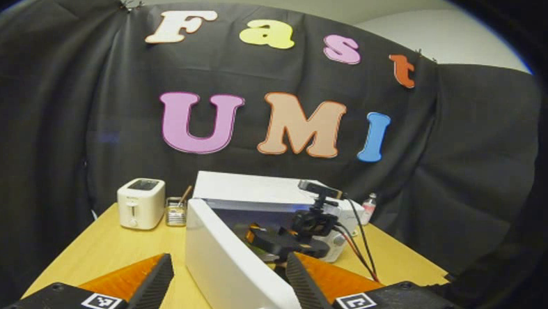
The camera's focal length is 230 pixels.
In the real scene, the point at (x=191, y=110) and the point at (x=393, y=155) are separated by 95 cm, point to point.
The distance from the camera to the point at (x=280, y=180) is 75 cm.
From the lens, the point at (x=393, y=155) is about 100 cm away.
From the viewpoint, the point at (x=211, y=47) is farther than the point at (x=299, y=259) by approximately 62 cm.
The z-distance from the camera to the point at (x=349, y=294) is 9 cm.
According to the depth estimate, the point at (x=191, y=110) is 78 cm from the camera.
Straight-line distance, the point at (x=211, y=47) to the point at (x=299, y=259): 87 cm.
